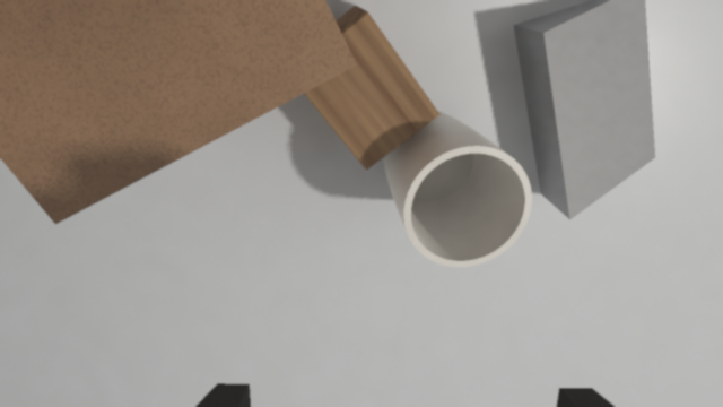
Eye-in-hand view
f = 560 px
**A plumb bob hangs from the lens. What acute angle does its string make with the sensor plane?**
66°

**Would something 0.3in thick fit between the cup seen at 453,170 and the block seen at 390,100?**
Nope

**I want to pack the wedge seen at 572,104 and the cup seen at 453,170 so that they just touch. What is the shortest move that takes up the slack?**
1.3in

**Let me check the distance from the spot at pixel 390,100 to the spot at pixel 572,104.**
4.0in

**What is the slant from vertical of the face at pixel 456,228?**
2°

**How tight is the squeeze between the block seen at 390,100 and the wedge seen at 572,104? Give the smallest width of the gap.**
2.4in

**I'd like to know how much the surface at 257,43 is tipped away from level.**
0°

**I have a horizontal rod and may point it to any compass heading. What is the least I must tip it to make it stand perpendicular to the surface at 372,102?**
90°

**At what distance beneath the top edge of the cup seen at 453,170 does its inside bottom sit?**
2.8in

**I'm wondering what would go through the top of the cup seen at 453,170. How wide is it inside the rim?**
2.2in

